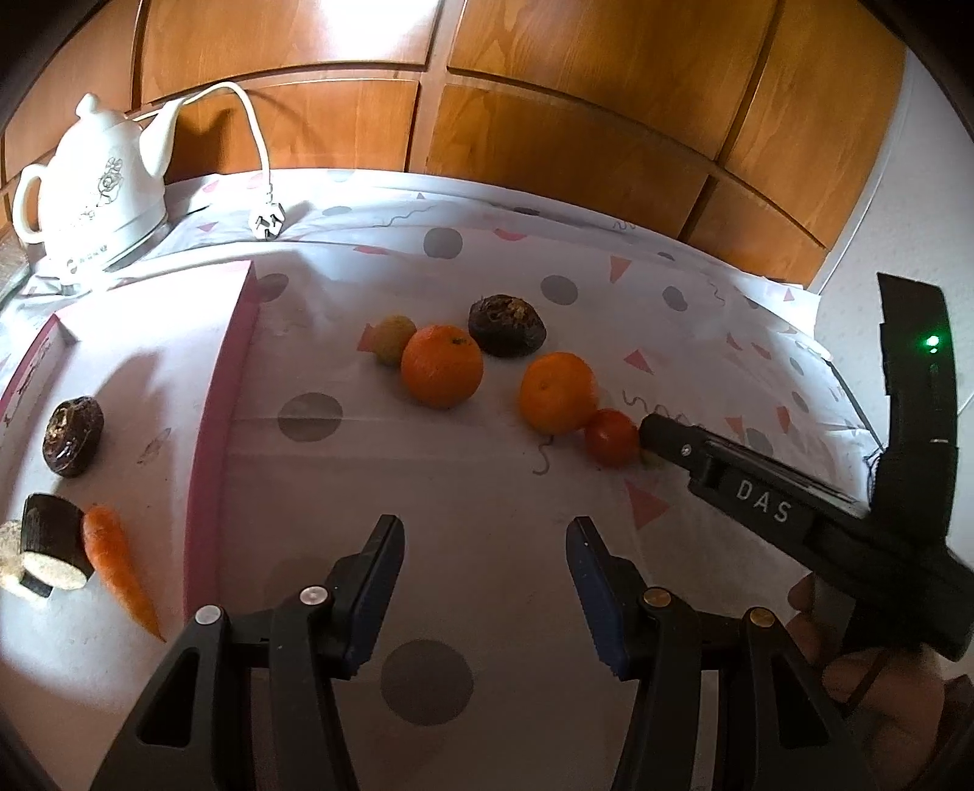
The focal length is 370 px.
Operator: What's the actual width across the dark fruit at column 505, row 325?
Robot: 46mm
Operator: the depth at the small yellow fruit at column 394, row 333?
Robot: 181mm
